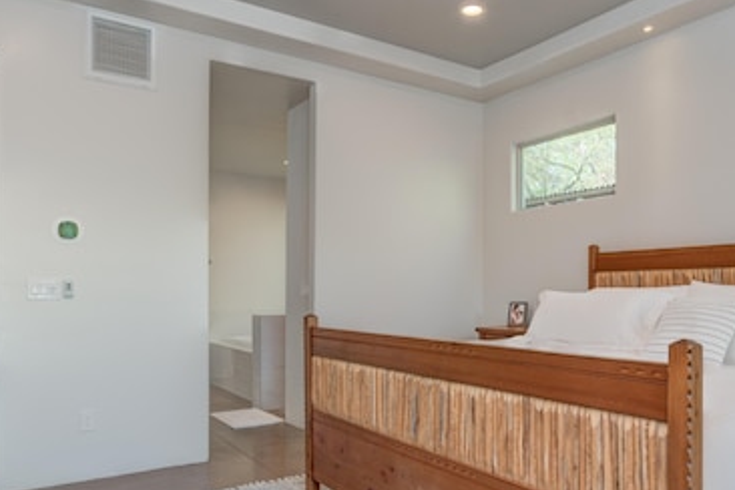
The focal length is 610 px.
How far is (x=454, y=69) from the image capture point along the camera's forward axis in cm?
476

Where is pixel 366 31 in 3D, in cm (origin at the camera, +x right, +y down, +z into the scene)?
(1, -143, 420)

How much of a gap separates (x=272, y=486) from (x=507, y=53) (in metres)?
3.39

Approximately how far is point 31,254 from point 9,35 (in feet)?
3.86

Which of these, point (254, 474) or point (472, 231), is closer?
point (254, 474)

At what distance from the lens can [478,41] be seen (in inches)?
170

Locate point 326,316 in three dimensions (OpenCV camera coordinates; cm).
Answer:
(-28, 52, 437)

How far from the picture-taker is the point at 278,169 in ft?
25.5

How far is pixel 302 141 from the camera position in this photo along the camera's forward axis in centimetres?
477

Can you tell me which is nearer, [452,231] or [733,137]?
[733,137]

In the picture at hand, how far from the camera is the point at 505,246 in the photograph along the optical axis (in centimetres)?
491

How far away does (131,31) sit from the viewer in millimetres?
3794

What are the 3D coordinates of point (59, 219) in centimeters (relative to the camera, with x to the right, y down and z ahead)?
(-171, -13, 354)

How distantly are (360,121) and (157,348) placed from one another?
2146 mm

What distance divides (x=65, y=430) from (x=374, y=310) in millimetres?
2135

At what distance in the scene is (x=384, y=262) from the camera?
4.65 m

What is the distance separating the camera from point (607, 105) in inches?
162

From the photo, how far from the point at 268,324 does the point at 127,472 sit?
7.08 ft

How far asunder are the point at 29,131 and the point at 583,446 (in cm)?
330

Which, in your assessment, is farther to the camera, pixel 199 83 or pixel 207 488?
pixel 199 83

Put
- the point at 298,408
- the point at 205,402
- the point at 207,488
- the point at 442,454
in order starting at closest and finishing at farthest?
the point at 442,454 < the point at 207,488 < the point at 205,402 < the point at 298,408

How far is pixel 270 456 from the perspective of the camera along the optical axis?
12.8ft

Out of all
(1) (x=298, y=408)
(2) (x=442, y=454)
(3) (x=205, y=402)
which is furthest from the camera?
(1) (x=298, y=408)
